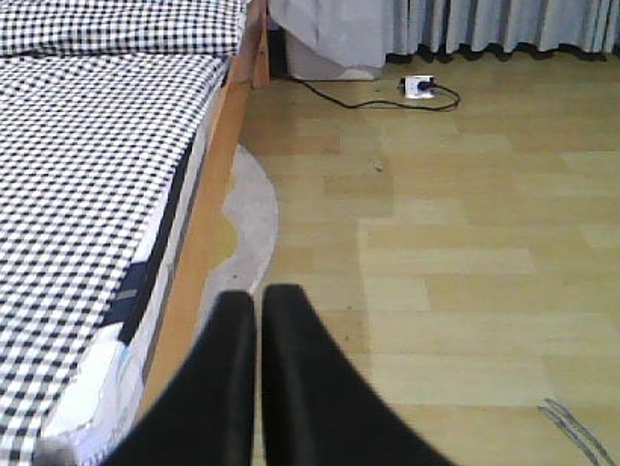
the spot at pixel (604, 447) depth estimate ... 124.8 cm
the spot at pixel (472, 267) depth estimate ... 161.6 cm
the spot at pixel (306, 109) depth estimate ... 226.8 cm
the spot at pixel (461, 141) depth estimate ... 208.4 cm
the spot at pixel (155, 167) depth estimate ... 111.2 cm
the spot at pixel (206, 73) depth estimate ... 145.3 cm
